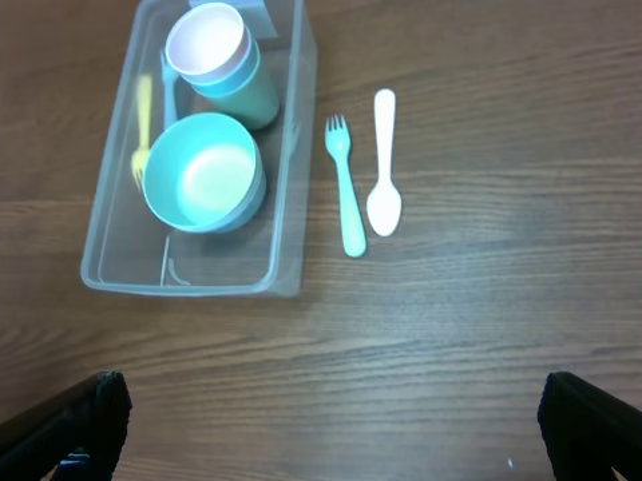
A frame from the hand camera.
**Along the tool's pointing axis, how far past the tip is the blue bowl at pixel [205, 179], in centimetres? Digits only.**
38

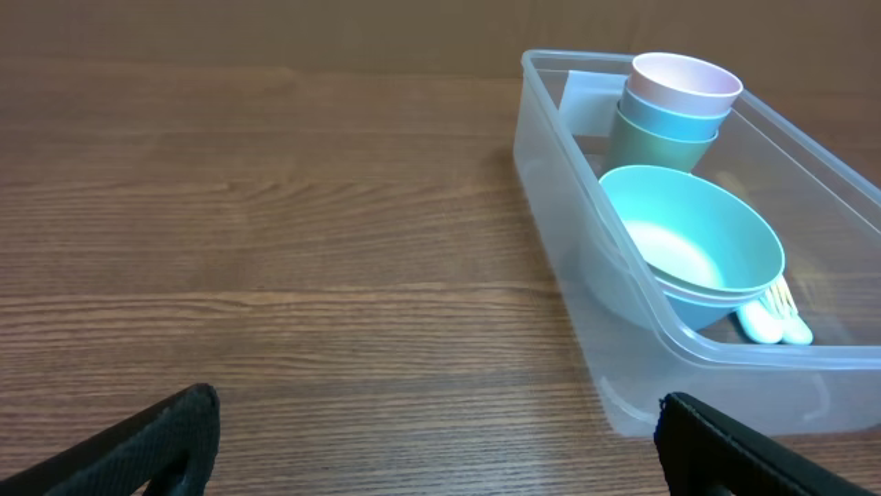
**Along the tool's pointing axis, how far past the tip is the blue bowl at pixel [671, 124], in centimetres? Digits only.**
25

